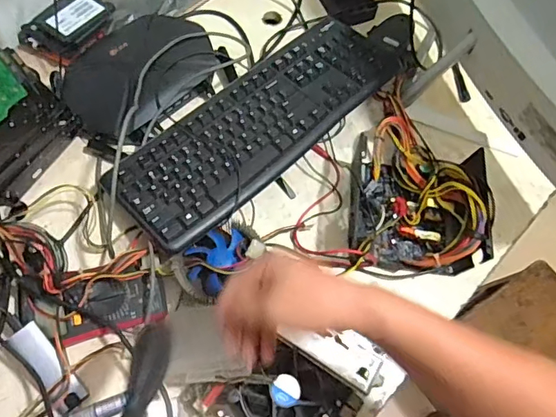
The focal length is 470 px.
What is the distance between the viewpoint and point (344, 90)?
2.197 ft

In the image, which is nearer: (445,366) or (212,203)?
(445,366)

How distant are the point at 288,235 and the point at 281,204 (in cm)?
4.7

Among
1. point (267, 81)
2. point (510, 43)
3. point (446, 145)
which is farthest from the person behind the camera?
point (446, 145)

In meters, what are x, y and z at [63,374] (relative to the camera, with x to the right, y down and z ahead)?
(-0.240, 0.186, 0.507)

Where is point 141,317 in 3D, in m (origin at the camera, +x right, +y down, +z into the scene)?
(-0.162, 0.129, 0.545)

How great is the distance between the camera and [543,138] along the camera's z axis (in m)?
0.598

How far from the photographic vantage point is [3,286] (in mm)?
521

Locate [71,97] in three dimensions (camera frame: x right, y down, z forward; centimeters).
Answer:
(-29.0, -15.6, 63.7)

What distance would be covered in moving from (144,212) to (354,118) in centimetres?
35.0

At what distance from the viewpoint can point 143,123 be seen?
63.0cm

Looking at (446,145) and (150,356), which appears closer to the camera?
(150,356)

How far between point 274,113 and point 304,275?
0.326m

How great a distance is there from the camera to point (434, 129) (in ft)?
2.463

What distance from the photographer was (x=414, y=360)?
357 mm

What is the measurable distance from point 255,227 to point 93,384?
0.275 m

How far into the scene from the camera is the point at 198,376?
1.638 feet

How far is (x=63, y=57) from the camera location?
0.641 m

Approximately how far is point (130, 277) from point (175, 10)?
424 millimetres

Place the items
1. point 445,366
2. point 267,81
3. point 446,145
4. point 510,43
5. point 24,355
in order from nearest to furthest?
point 445,366
point 24,355
point 510,43
point 267,81
point 446,145

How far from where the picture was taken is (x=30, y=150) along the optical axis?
0.548m

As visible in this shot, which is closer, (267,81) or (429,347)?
(429,347)

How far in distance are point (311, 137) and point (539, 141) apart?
27.4 centimetres
